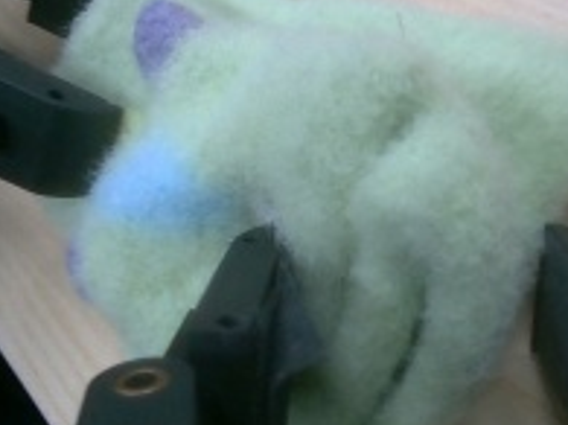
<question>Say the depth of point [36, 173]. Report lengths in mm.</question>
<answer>114mm.</answer>
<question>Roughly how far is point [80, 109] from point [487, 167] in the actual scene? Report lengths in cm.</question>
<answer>6.5cm.</answer>
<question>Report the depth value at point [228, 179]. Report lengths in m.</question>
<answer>0.095m.</answer>
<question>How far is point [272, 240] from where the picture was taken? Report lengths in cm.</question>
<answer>9.0cm.</answer>
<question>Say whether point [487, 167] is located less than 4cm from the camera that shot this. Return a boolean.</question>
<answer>False</answer>
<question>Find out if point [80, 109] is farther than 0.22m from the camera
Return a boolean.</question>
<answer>False</answer>
